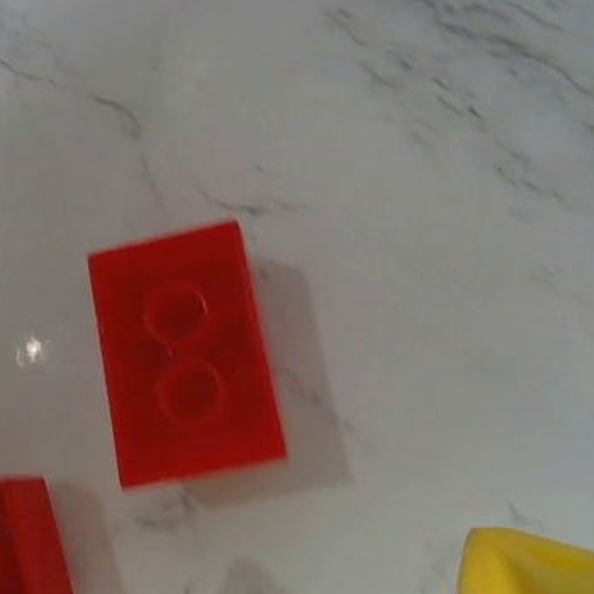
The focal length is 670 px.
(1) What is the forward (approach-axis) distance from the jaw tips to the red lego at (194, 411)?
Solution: 3.8 cm.
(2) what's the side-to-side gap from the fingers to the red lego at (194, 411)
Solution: Left 0.6 cm.
